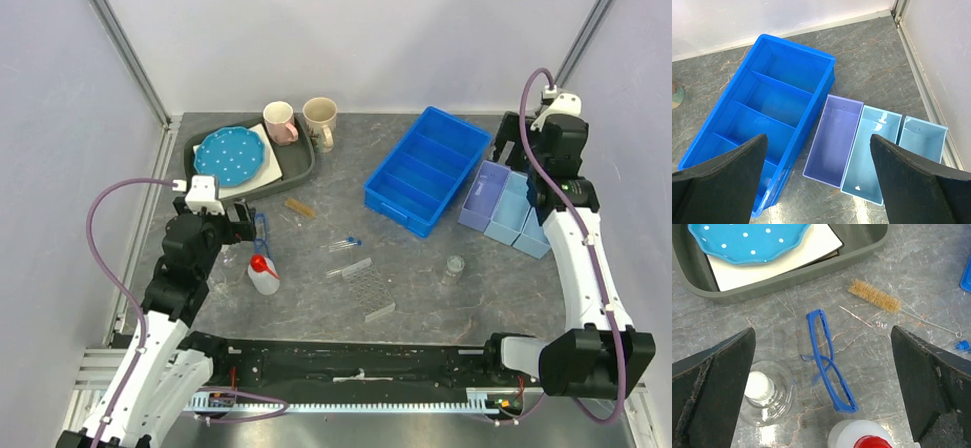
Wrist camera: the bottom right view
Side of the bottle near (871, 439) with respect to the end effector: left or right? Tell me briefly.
To bring the tool in line with the bottle near (871, 439), nudge it right.
